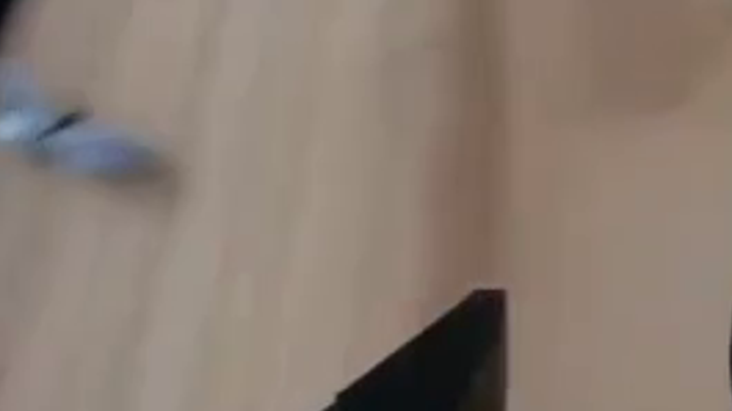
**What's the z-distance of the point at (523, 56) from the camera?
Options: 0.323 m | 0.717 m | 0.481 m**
0.323 m

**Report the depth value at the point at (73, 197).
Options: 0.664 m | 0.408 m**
0.408 m

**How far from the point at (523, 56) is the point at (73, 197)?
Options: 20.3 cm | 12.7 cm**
20.3 cm

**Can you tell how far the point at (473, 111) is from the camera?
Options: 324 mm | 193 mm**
324 mm

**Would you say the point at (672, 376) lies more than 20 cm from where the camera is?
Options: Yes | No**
Yes

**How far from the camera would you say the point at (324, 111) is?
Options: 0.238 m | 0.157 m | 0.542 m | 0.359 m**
0.359 m

